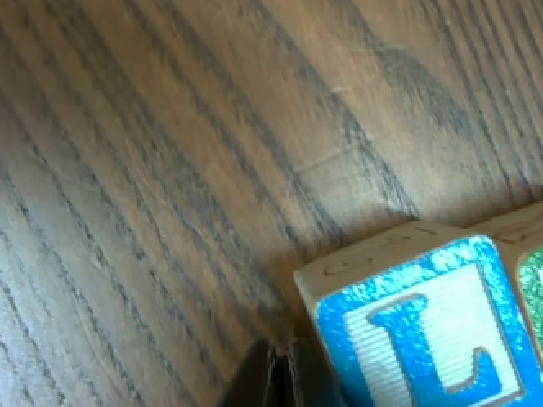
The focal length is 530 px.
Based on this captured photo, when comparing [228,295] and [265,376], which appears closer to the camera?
[265,376]

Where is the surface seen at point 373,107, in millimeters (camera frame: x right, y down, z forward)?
(22, -20, 111)

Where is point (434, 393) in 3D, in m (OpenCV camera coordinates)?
(0.025, 0.029, 0.083)

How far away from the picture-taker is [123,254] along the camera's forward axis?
0.11m

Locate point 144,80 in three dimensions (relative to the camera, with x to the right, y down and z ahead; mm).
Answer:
(-26, -25, 108)

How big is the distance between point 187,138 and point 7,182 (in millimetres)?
37

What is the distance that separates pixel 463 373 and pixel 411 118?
0.172 feet

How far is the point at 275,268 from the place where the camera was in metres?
0.11

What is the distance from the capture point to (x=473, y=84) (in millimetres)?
111

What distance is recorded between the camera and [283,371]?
0.286 feet

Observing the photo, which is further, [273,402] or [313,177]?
[313,177]

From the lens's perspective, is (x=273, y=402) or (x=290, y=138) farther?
(x=290, y=138)

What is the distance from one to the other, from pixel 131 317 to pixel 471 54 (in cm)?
9.0

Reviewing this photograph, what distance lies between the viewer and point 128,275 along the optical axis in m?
0.11

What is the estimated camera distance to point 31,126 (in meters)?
0.11

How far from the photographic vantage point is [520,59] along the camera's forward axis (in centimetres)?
11.2

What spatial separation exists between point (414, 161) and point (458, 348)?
1.67 inches

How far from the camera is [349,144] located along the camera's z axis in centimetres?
11.1

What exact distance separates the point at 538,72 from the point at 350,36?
0.04 m

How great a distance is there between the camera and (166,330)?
0.364 feet

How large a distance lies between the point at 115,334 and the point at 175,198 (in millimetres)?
30
